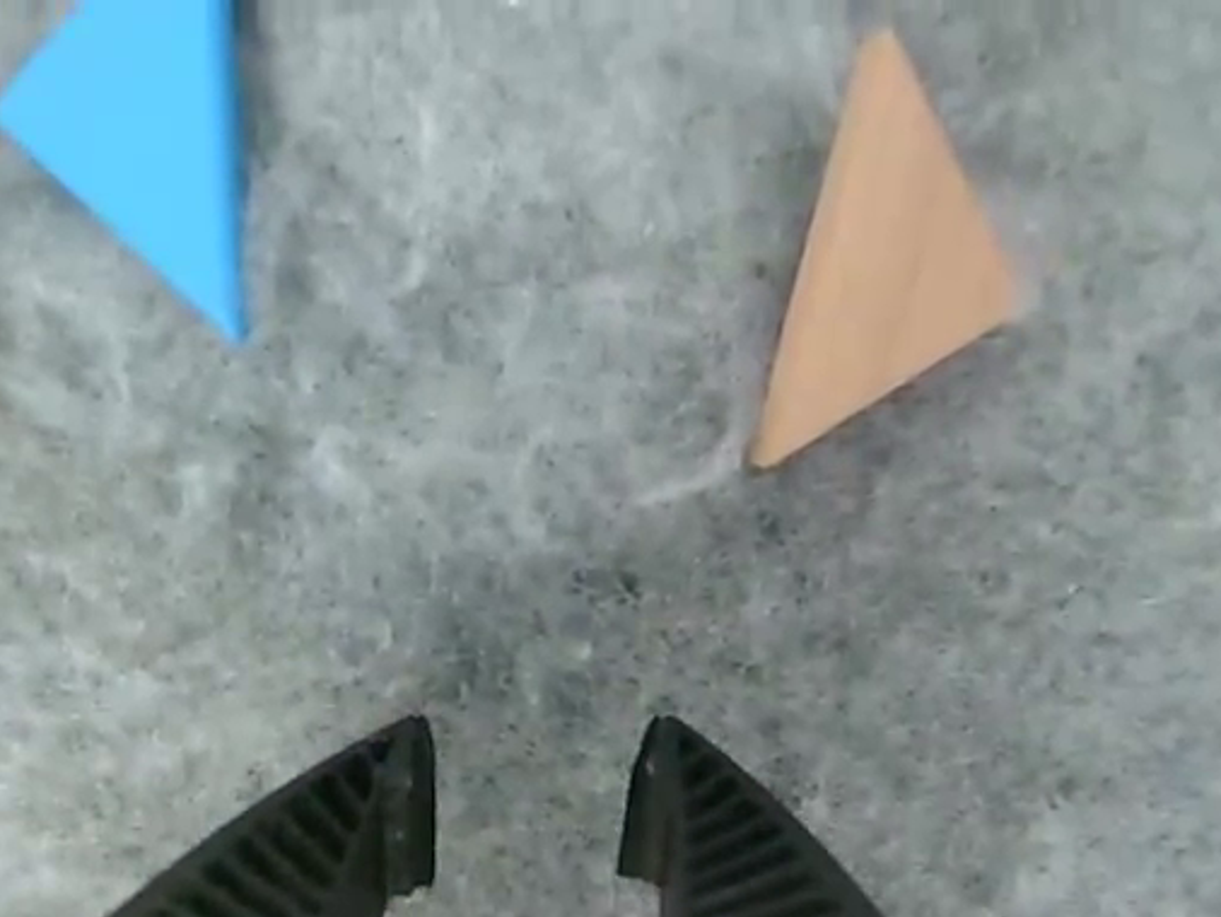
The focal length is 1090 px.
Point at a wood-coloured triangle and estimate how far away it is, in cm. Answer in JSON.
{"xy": [894, 252], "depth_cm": 12.2}
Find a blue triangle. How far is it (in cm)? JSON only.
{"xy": [143, 133], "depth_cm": 11.7}
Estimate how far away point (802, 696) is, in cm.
13.9
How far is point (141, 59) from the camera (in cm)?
11.5
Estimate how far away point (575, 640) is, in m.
0.135
